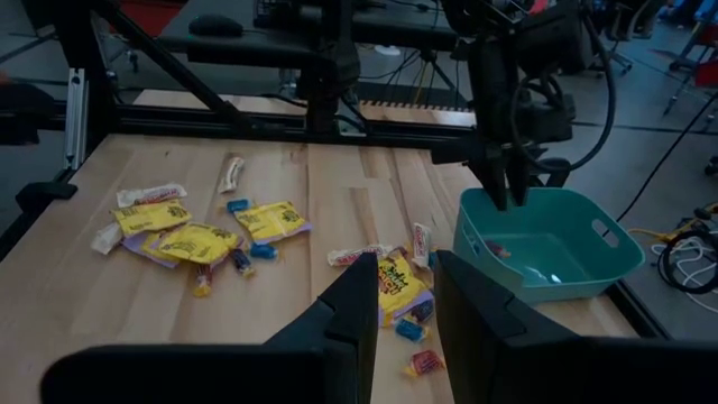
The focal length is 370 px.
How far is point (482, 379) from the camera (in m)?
0.068
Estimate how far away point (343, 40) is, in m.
0.573
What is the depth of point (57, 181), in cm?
49.9
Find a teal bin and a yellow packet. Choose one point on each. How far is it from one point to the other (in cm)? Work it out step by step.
Teal bin: at (567, 263), depth: about 50.9 cm
Yellow packet: at (155, 217), depth: about 44.8 cm
Gap in the image plane: about 54.6 cm
Depth gap = 50.9 - 44.8 = 6.1 cm
Straight-line distance = sqrt(gap in the image plane^2 + depth gap^2) = sqrt(54.6^2 + 6.1^2) = 54.9 cm
